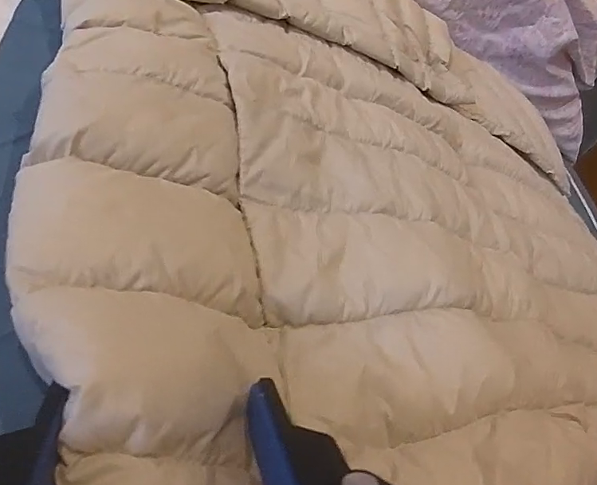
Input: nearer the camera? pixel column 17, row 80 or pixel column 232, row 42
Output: pixel column 17, row 80
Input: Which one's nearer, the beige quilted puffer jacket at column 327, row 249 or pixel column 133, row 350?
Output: pixel column 133, row 350
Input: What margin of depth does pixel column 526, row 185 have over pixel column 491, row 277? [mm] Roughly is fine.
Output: 148 millimetres
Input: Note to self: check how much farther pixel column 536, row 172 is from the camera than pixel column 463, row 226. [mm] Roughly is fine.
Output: 190 millimetres
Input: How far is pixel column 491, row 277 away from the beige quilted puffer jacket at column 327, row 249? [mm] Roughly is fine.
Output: 98 millimetres
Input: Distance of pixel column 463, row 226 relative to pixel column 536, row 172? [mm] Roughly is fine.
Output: 249 millimetres
